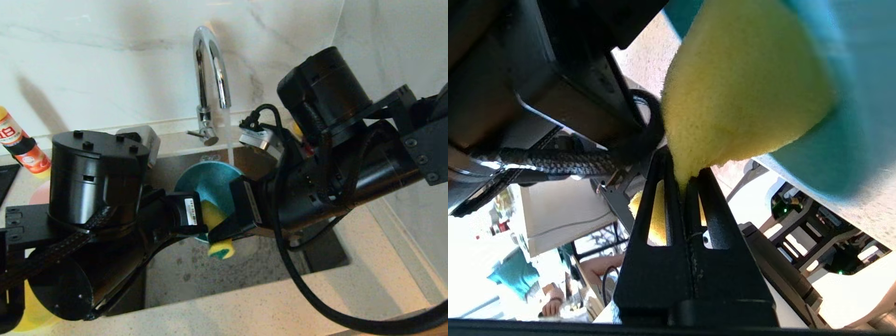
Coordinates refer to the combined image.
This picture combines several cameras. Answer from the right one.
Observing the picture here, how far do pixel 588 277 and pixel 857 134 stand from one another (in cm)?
187.9

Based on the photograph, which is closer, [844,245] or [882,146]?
[882,146]

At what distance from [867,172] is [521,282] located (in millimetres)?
4438

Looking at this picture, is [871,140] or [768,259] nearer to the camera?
[871,140]

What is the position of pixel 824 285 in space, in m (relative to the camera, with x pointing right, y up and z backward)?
(0.498, -0.385, -1.018)

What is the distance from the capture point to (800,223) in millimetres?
935

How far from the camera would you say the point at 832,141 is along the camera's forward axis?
26.5 cm

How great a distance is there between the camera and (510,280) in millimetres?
3735

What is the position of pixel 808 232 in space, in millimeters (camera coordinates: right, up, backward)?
(402, -190, -921)

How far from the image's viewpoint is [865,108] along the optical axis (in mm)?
235

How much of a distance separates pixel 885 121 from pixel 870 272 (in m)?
0.857

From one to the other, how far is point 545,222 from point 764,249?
51.56 inches

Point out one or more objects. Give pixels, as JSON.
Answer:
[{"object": "sponge", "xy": [737, 88]}, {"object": "bowl", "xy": [885, 93]}]

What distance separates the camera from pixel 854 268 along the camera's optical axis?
37.17 inches

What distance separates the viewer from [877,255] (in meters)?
0.898

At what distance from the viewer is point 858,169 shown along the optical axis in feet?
0.859

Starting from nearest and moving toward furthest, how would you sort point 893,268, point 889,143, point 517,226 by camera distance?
point 889,143
point 893,268
point 517,226

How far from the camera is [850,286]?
955 mm
